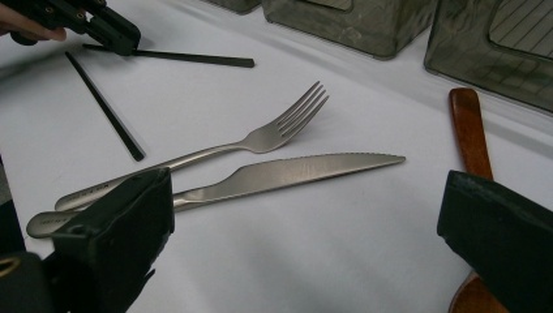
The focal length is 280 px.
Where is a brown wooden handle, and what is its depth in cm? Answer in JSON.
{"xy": [463, 101], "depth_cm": 17.3}
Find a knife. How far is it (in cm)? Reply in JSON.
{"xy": [271, 175], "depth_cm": 17.0}
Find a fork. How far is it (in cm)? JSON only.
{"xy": [269, 137], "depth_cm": 19.0}
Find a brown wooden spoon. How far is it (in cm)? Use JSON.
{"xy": [475, 300], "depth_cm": 11.3}
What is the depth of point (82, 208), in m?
0.184
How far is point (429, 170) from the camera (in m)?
0.155
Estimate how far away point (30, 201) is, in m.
0.201
